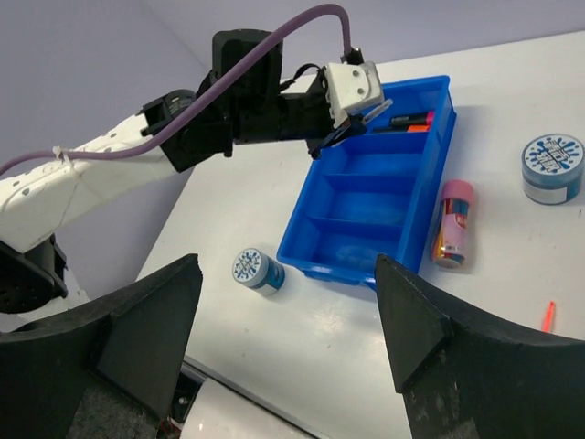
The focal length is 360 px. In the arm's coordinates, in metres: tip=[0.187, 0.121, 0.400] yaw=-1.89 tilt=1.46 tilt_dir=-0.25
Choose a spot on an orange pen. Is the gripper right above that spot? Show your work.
Orange pen: at (549, 317)
Spot straight below the gripper: (463, 383)
Offset right in the image ≈ 0.109 m
Offset up in the image ≈ 0.061 m
Image right, in the arm's axes = (cos(yaw), sin(yaw)) = (cos(-1.89), sin(-1.89)) = (-0.314, -0.949)
Image up, in the arm's axes = (-sin(yaw), cos(yaw)) = (0.949, -0.314)
Move = offset right × image right + offset up × image up = 0.109 × (-0.314, -0.949) + 0.061 × (0.949, -0.314) = (0.024, -0.123) m
Target = tip + move = (0.187, 0.121) + (0.024, -0.123) = (0.211, -0.002) m
Distance to move = √(0.024² + (-0.123)²) = 0.125 m
Lined up (within 0.02 m)? 0.125 ≥ 0.02, so no
